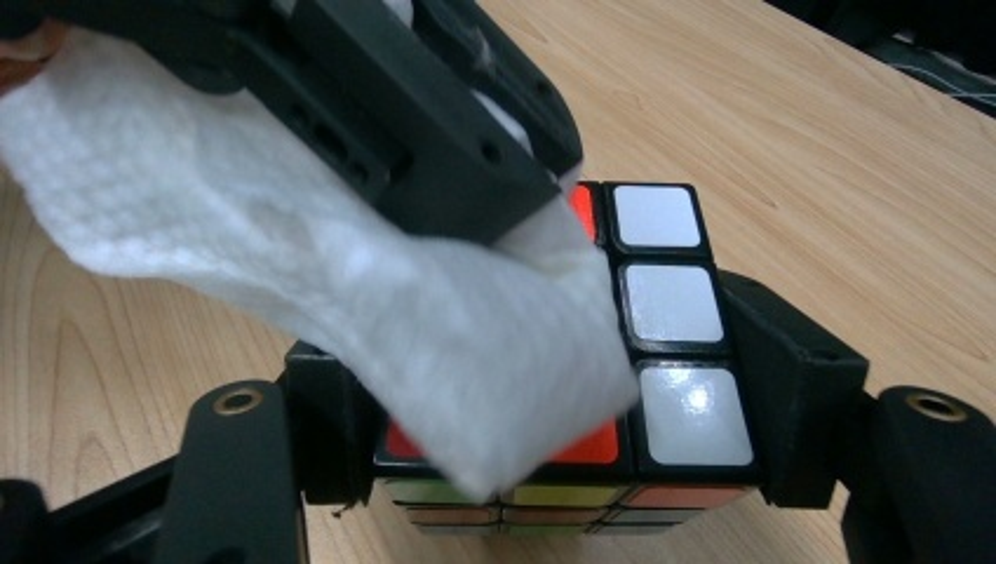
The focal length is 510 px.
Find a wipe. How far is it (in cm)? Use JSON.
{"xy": [355, 318], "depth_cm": 6.8}
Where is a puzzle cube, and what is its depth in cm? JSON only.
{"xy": [658, 297], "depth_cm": 8.5}
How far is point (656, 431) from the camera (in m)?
0.075
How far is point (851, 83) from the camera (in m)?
0.324
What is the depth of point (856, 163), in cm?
27.1
